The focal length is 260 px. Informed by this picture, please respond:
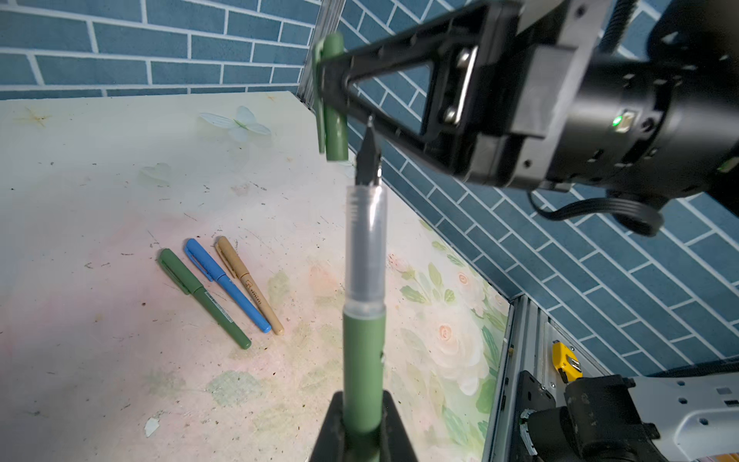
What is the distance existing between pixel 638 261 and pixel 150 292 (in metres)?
0.750

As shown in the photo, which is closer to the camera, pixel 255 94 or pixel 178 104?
pixel 178 104

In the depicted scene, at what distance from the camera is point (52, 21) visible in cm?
29.5

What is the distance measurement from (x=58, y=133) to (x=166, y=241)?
18.3 centimetres

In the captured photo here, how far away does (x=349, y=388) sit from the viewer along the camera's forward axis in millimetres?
72

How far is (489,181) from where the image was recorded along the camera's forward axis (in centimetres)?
11.0

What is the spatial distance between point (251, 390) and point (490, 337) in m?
0.404

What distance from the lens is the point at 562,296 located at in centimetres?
56.3

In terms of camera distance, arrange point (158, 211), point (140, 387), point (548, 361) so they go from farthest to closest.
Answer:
1. point (548, 361)
2. point (158, 211)
3. point (140, 387)

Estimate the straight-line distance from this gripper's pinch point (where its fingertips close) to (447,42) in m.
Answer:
0.130

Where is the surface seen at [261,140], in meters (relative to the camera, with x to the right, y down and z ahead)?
(-0.181, -0.181, 0.469)

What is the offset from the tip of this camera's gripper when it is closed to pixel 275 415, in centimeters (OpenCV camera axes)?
(-8.4, 10.4, 16.0)

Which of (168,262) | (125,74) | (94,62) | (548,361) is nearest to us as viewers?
(168,262)

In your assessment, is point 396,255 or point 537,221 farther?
point 537,221

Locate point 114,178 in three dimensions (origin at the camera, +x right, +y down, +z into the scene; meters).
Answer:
(-0.294, -0.078, 0.309)

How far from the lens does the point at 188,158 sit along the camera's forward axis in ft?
1.227

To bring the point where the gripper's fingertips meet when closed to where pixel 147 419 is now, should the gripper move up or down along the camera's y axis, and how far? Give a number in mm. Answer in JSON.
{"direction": "down", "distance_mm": 82}

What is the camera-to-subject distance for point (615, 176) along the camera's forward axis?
11.3cm

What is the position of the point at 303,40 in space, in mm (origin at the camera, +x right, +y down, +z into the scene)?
(-125, -423, 565)

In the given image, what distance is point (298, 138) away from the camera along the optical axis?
526mm

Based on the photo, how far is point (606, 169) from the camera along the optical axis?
0.366 feet

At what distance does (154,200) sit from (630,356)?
89.6 cm

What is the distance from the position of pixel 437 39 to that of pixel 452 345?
0.401 meters

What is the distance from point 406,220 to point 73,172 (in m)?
0.498

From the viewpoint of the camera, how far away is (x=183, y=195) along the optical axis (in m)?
0.339

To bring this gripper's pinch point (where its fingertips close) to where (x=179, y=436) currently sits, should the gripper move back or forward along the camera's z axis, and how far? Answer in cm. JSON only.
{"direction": "forward", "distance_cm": 12.1}
